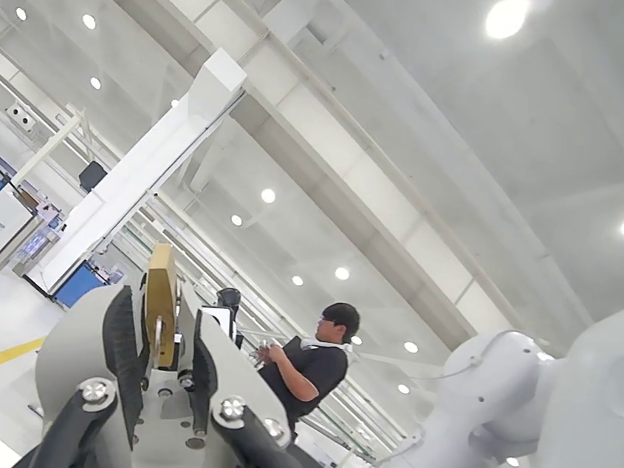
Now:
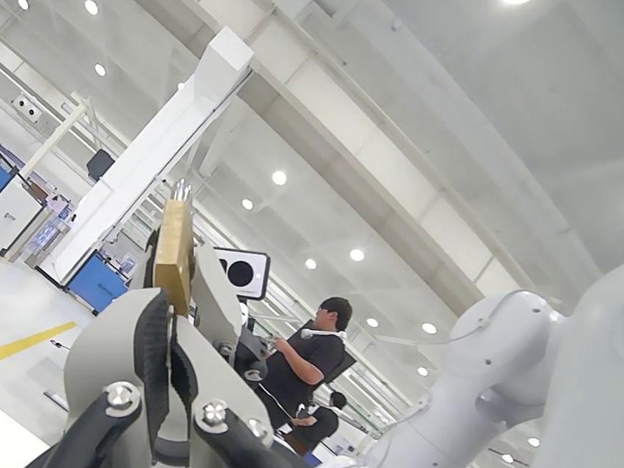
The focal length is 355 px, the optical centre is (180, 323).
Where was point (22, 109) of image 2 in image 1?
[16, 117]
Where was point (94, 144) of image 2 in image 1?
[87, 156]
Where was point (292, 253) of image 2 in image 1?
[279, 269]
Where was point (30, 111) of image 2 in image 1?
[24, 119]
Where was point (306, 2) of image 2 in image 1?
[299, 28]
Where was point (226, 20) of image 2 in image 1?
[221, 42]
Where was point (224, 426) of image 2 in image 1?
moved
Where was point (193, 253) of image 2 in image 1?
moved
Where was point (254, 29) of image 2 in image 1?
[248, 51]
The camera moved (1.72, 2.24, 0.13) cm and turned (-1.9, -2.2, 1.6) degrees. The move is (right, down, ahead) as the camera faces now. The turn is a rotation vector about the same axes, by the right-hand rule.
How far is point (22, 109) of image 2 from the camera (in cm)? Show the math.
In image 1: (16, 117)
Lens distortion: too large to triangulate
Depth by eye ≈ 682.6 cm
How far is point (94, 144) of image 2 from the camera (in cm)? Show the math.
In image 1: (87, 156)
Lens distortion: small
Corrected for the turn = (87, 156) rotated by (1.9, 2.2, -1.6) degrees = (95, 146)
Disparity in y = 146 − 144 = 2 px, too small to triangulate
Depth by eye ≈ 718.3 cm
